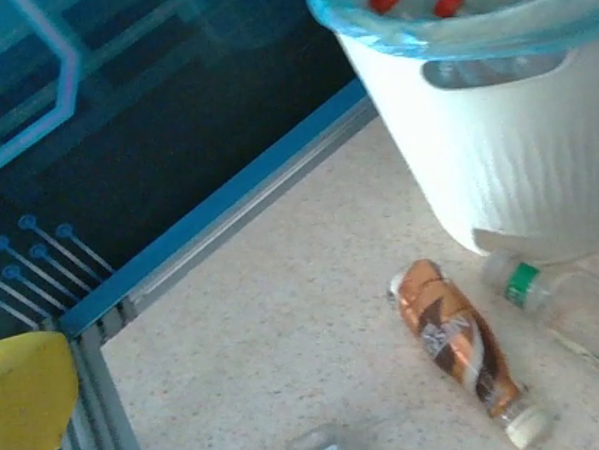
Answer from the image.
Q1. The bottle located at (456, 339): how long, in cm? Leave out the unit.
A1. 16.0

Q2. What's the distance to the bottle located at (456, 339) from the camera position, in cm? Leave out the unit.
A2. 44.9

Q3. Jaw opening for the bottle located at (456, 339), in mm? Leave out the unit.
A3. 46

